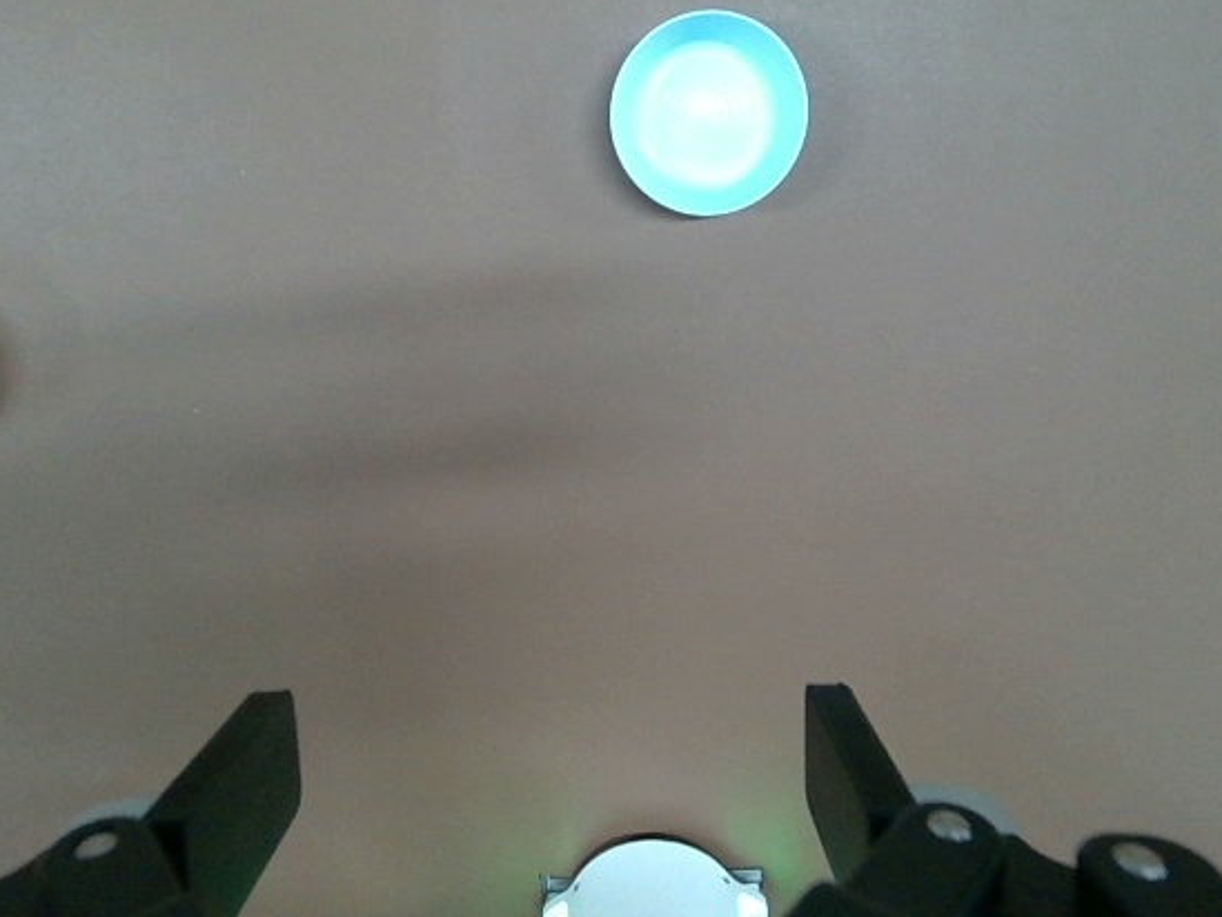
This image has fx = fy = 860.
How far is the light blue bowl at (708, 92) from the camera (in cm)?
52.3
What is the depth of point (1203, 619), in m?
0.639
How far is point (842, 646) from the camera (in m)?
0.655
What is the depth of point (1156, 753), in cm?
67.1
